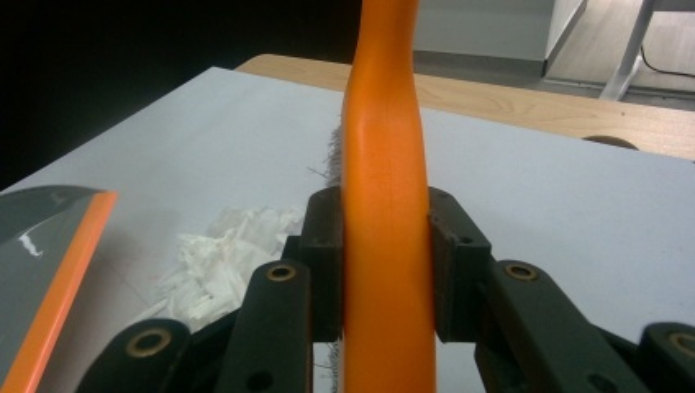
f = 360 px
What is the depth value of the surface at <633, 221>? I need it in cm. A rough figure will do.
around 23 cm
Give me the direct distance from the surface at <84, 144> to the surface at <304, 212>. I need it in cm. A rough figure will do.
around 37 cm
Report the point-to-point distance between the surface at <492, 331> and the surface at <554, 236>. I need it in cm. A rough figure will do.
around 20 cm
